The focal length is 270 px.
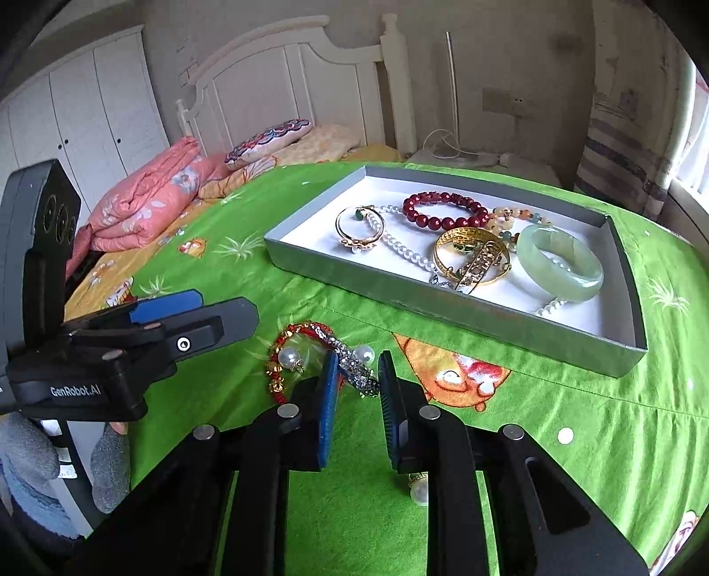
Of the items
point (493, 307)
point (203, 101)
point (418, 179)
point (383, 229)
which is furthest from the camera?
point (203, 101)

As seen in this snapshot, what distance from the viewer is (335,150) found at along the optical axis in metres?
0.887

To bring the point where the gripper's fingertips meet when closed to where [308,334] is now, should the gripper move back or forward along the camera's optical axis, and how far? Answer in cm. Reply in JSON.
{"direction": "forward", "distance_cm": 4.6}

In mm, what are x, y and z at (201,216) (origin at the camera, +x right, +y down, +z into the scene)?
(-248, -121, 373)

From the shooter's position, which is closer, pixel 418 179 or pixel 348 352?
pixel 348 352

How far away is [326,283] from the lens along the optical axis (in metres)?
0.209

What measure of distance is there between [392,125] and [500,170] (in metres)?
0.464

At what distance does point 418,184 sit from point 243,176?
2.623 ft

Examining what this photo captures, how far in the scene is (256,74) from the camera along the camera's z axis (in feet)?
3.021

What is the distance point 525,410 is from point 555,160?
3.344ft

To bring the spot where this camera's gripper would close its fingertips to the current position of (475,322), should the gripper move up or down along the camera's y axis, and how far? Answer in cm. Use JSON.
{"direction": "up", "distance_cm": 1.9}

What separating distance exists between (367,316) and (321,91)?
1.127 metres

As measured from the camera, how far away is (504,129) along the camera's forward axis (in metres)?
0.742

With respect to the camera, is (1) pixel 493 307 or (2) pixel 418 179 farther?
(2) pixel 418 179

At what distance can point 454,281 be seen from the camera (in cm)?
18.8

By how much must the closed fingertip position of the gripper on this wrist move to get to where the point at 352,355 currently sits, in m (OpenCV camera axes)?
(-0.003, -0.003, 0.016)

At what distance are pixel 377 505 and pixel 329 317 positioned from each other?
0.124 meters

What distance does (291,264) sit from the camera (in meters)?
0.218

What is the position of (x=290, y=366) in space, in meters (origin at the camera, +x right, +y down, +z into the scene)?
(-0.039, 0.044, 0.155)

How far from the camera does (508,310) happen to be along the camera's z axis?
0.129 m

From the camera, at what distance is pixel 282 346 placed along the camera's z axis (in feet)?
0.566

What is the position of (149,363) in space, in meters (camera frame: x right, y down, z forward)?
(-0.064, 0.022, 0.065)

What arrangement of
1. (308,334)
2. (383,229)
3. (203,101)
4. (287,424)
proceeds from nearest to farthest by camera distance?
(287,424)
(308,334)
(383,229)
(203,101)

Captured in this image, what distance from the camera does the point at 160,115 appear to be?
138.7cm

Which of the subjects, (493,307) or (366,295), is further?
(366,295)

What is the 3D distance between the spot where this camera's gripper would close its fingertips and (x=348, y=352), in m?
0.019

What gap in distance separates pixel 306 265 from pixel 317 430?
0.497 feet
